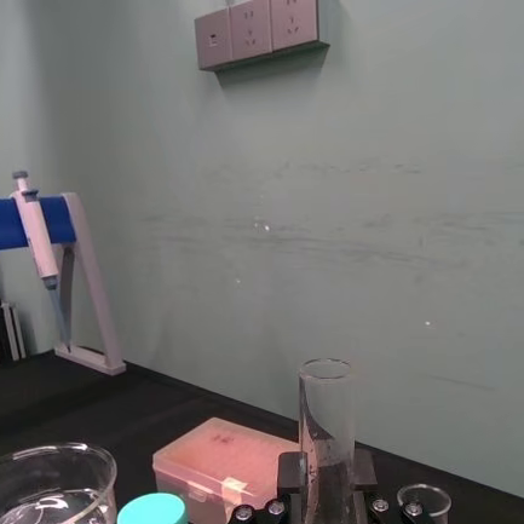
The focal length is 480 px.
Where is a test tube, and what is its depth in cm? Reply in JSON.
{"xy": [328, 430], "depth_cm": 15.2}
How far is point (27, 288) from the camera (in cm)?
158.6
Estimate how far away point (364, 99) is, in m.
0.737
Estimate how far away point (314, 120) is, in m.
0.797
